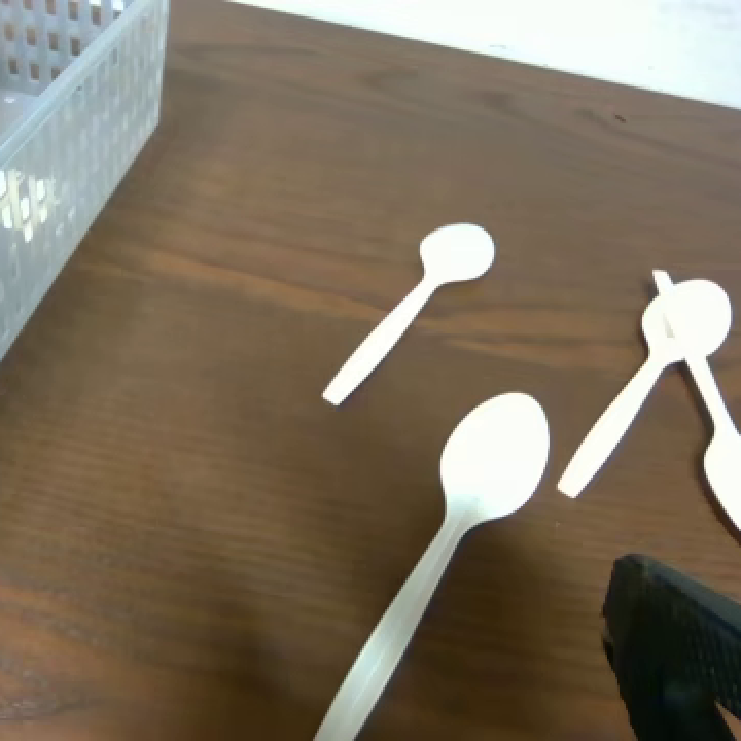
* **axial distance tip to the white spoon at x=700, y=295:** 27.1 cm
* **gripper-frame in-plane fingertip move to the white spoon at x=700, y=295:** right by 22.5 cm, then down by 4.2 cm
